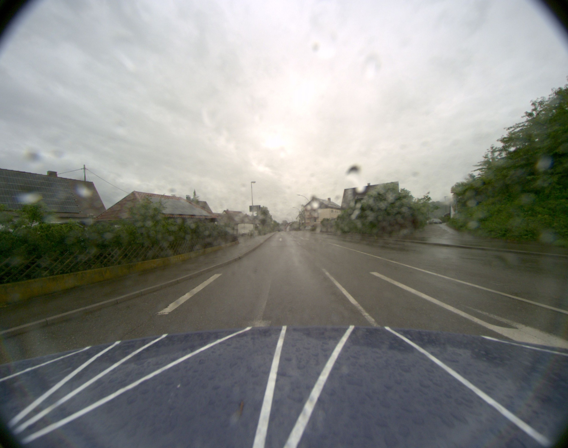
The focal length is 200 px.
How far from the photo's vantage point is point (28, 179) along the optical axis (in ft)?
67.3

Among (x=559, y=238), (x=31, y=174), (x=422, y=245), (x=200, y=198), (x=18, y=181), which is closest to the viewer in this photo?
(x=559, y=238)

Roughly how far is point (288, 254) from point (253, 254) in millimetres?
2175

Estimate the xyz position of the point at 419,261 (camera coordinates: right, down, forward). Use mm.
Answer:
(5632, 1464, 8350)

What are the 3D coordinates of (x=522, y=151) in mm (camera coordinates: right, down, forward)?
(13764, -4329, 11572)

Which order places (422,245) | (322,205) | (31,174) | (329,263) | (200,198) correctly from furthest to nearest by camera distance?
1. (322,205)
2. (200,198)
3. (31,174)
4. (422,245)
5. (329,263)

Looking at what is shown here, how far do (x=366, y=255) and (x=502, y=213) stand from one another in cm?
1208

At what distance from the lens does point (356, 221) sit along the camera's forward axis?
25.3 metres

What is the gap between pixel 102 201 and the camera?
24940 mm

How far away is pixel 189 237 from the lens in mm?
9918

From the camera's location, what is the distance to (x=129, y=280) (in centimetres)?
646

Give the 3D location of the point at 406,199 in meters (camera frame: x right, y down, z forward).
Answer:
(12.02, -2.64, 19.77)

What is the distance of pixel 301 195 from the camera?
5308cm

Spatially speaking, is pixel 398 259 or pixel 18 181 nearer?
pixel 398 259

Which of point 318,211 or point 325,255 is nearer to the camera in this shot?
point 325,255

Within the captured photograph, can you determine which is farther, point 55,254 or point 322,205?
point 322,205

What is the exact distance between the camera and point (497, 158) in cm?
1515

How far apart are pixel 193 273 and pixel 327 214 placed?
6342cm

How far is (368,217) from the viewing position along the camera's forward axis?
22.8 metres

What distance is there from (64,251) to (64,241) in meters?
0.29

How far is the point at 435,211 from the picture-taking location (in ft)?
140

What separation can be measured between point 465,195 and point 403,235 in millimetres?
14265

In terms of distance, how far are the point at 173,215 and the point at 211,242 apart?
734cm
